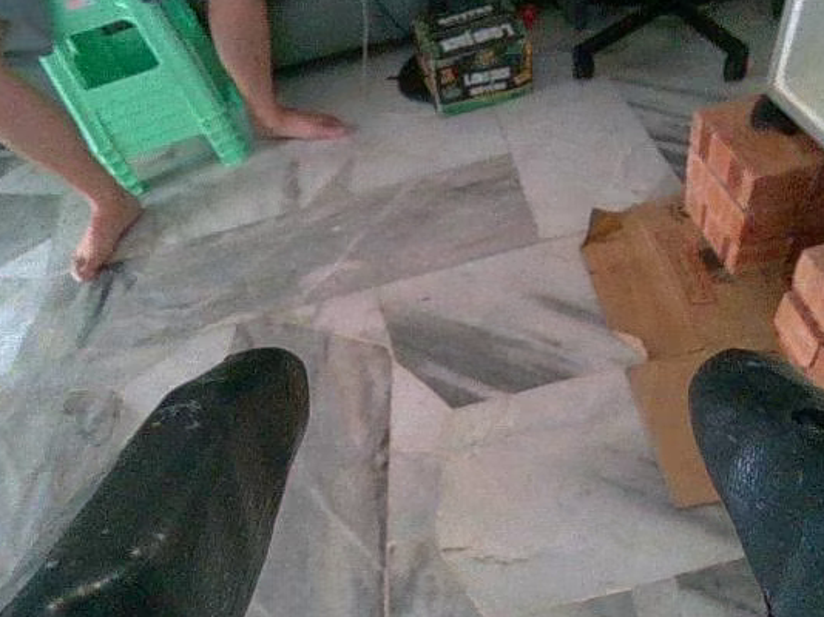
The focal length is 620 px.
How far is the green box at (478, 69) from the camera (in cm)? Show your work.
Real span ≈ 20.9 cm
Opposite edges: (463, 11), (487, 103)
Span in pixels = √((487 − 463)² + (103 − 11)²) = 95 px
Distance = focal length × real span / span in pixels = 620 × 20.9 / 95 = 136.4 cm
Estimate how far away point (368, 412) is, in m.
0.97
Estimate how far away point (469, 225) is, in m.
1.20
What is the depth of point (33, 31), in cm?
117.5
